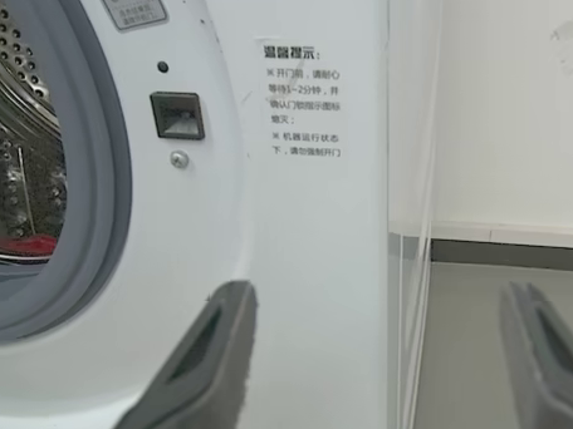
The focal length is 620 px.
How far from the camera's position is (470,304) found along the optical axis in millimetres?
885

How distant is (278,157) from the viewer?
0.274 m

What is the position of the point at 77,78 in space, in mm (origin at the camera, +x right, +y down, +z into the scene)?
(-94, -61, 300)

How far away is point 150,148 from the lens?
1.035ft

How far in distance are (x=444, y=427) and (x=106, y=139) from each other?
0.552 meters

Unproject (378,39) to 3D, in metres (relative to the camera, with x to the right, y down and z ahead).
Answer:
(0.035, -0.066, 0.238)

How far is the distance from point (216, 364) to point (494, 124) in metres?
0.826

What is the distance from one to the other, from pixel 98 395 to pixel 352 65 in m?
0.303

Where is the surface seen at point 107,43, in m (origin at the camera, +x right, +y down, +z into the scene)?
(-0.078, -0.075, 0.292)

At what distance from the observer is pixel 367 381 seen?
1.096ft

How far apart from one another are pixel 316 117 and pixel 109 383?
0.258m

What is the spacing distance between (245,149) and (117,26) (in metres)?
0.076

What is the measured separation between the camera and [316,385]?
34.5cm

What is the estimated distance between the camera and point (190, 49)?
0.281 m

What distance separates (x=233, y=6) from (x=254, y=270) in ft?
0.408

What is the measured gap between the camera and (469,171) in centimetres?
89.2

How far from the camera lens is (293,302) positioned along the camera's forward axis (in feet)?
1.038

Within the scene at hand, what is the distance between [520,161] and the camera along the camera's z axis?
33.87 inches
